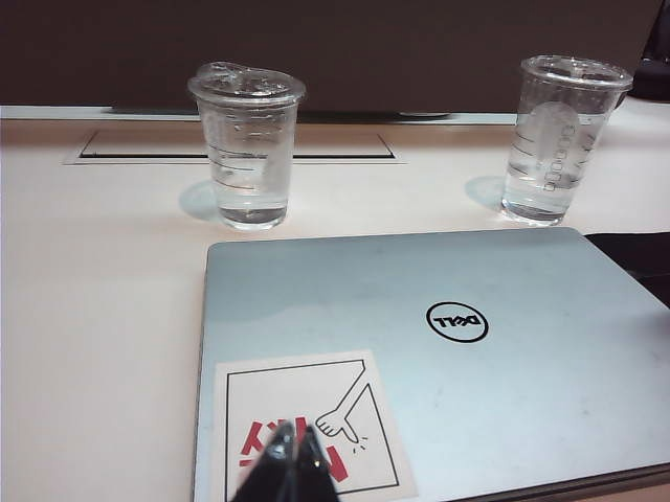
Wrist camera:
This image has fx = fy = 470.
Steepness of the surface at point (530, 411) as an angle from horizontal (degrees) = 0 deg
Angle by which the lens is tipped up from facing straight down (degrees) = 57 deg
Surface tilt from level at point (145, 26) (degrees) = 84 deg
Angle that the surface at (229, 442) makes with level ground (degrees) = 2 deg
